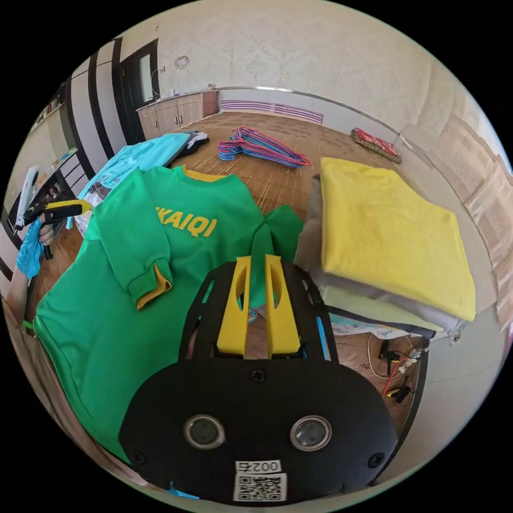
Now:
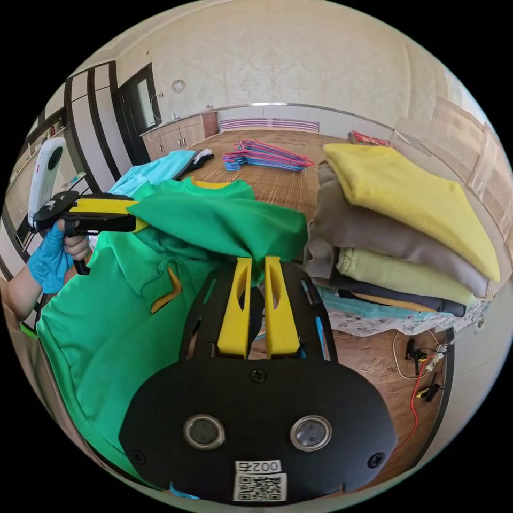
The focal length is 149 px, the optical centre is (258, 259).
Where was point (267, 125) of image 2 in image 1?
[270, 110]
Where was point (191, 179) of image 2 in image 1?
[182, 168]
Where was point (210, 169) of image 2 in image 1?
[204, 156]
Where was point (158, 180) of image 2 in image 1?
[148, 166]
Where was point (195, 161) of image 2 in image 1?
[189, 146]
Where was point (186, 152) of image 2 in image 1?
[181, 135]
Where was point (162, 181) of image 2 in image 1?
[153, 168]
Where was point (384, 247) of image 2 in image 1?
[354, 287]
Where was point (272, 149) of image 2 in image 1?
[270, 141]
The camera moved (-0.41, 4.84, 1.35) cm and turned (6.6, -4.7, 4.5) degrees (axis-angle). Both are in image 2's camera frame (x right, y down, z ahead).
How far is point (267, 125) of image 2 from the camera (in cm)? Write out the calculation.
Match in image 1: (270, 110)
Lens distortion: too large to triangulate
Estimated depth ~ 151.9 cm
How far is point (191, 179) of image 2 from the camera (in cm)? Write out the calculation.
Match in image 1: (182, 168)
Lens distortion: too large to triangulate
Estimated depth ~ 49.0 cm
